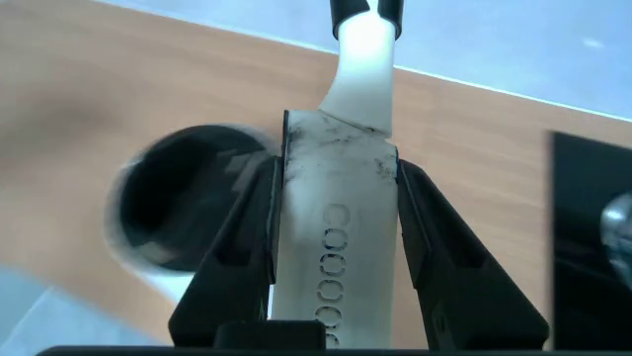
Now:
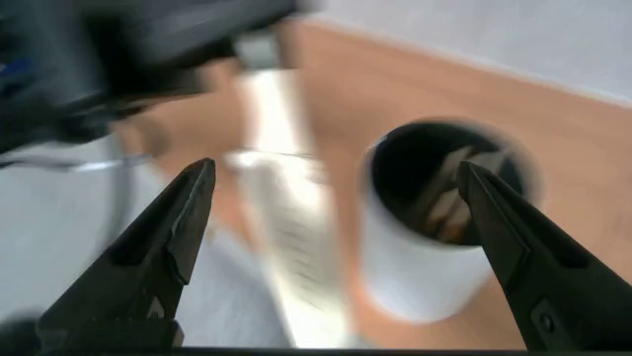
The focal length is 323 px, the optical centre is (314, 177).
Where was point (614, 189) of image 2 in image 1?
[425, 159]
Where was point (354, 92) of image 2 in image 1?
[191, 88]
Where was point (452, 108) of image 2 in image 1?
[291, 96]
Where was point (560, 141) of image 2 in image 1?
hidden
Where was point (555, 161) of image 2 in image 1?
hidden
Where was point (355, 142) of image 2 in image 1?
hidden
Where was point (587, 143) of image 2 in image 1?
[405, 119]
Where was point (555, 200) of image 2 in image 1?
hidden
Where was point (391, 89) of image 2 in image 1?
[231, 81]
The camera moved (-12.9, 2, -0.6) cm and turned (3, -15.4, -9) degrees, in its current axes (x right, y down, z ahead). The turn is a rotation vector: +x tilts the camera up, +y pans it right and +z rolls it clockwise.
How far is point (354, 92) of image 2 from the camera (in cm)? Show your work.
Match in image 1: (191, 88)
Lens distortion: small
Corrected for the turn = (191, 88) rotated by (-3, 15.4, 9) degrees = (297, 100)
Parallax in x = 297 − 354 = -57 px
Pixels from centre = 297 − 314 = -17 px
Depth = (focal length × move right − pixels from centre × move ahead) / parallax = (323 × (-12.9) − (-17) × (-0.6)) / (-57) = (-4166.7 − 10.2) / (-57) = -4176.9 / (-57) = 73.3 cm
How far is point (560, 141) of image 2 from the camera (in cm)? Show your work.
Match in image 1: hidden, so can't triangulate
Depth ≈ 55.6 cm
